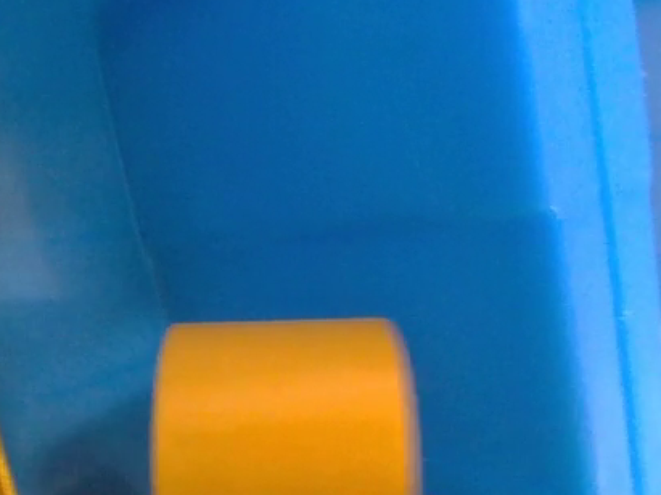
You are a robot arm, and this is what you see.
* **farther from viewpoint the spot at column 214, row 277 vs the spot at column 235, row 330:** The spot at column 214, row 277.
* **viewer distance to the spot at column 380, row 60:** 9.0 cm.
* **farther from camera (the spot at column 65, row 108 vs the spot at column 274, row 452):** The spot at column 65, row 108.
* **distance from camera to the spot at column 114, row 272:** 14.7 cm.
